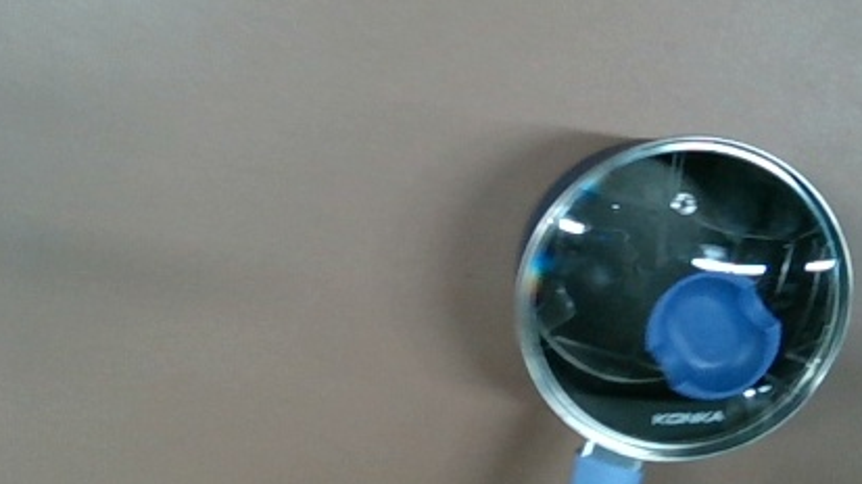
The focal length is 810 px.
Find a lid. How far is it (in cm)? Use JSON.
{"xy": [693, 345], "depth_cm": 36.6}
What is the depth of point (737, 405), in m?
0.427
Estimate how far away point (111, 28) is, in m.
0.448
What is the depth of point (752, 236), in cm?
43.3
